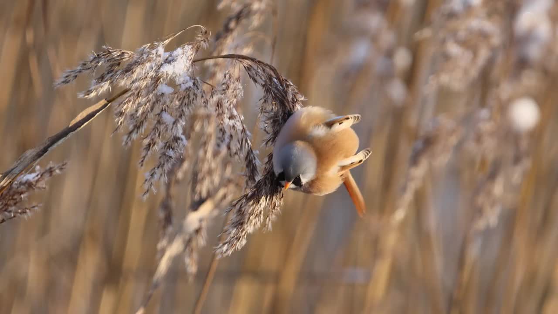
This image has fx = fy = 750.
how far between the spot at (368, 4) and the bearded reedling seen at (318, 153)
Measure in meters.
0.298 meters
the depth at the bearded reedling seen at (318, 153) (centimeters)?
56.5 centimeters
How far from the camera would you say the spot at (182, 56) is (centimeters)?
48.1 centimeters
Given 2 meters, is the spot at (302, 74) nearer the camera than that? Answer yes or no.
yes
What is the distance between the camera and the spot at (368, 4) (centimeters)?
80.7 centimeters
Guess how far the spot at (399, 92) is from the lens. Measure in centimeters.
80.9 centimeters
